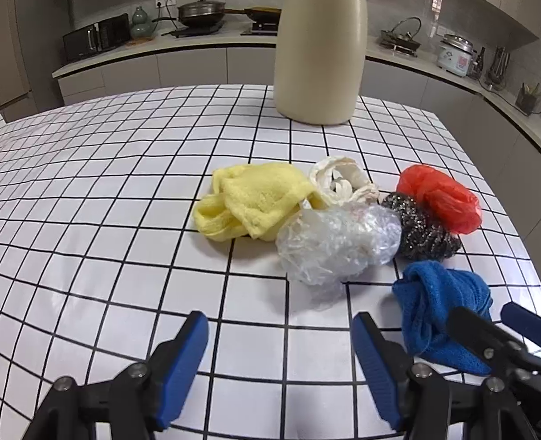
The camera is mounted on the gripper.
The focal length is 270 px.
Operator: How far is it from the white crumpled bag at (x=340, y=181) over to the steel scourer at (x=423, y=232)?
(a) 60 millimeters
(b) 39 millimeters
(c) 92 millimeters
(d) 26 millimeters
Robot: c
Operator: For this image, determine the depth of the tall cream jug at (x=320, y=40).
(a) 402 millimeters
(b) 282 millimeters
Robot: b
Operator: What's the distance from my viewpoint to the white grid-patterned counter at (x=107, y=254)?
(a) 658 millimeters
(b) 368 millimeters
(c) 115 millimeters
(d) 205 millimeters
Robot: d
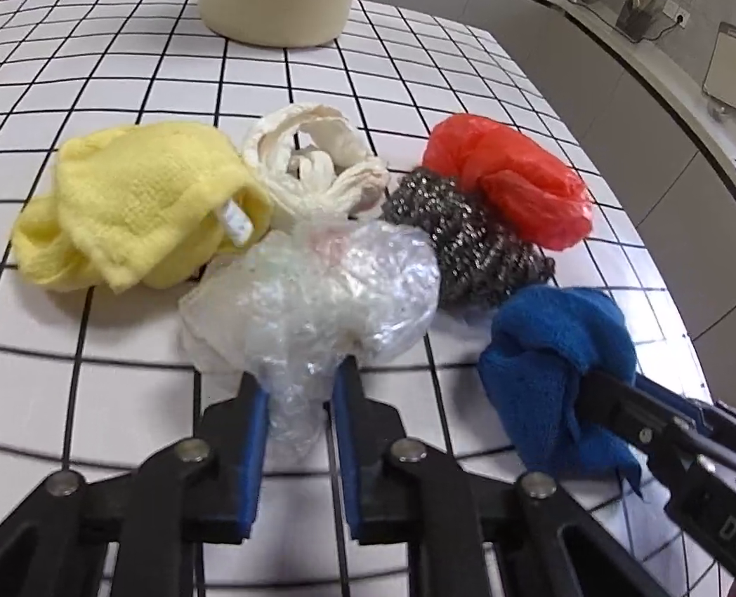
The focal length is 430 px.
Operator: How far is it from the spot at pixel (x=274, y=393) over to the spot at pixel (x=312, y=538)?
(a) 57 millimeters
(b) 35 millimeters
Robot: a
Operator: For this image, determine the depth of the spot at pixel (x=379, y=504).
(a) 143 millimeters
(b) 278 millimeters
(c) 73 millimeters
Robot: c
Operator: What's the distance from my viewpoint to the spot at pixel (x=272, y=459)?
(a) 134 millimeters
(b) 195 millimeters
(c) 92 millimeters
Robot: a
